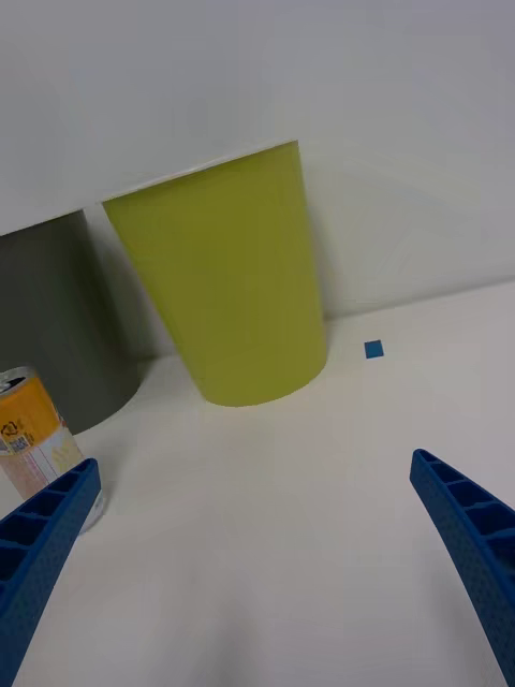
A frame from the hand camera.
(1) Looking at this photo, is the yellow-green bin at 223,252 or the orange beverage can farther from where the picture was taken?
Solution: yellow-green bin
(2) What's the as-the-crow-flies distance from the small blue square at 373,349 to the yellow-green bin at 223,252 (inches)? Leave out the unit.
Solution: 8.3
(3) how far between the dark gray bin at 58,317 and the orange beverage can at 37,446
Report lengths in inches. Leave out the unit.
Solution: 7.0
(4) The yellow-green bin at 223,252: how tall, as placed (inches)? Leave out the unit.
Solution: 8.7
